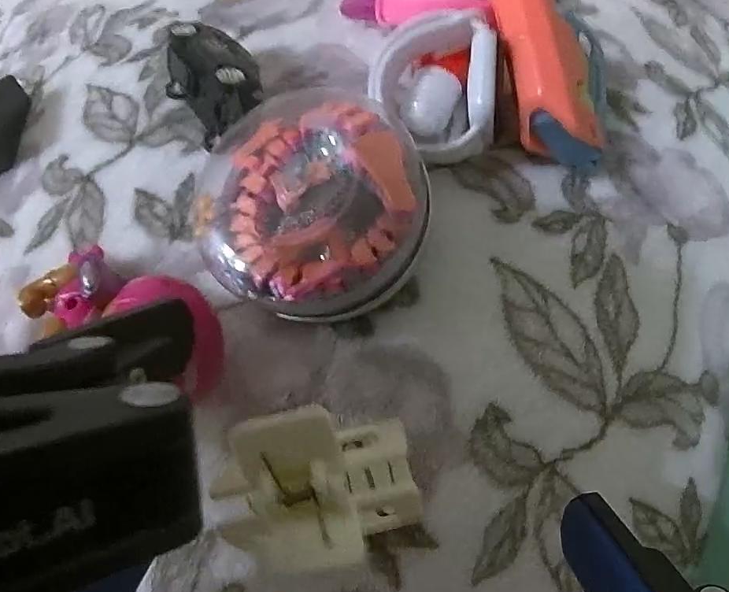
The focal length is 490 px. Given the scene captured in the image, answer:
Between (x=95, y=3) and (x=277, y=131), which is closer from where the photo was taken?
(x=277, y=131)

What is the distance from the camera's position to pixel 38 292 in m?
0.14

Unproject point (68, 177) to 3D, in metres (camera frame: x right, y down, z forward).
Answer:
(-0.129, -0.056, 0.181)

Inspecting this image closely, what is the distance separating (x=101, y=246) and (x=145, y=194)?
0.087 ft

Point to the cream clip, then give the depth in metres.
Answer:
(326, 482), 0.095 metres

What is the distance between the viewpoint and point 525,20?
143mm

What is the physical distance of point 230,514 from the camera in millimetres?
129

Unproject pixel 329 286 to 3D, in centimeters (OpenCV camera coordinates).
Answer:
(-0.9, -0.2, 12.9)

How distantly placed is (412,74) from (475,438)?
13.2cm

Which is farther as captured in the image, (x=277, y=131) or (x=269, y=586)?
(x=277, y=131)

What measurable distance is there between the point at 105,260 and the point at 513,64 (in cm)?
16.2

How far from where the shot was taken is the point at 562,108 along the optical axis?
14.1cm

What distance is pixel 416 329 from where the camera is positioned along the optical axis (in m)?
0.15

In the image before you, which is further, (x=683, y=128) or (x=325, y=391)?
(x=683, y=128)

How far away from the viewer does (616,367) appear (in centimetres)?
14.0

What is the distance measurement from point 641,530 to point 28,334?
228 millimetres

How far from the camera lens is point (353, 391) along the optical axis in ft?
0.47

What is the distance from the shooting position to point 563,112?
14.1cm
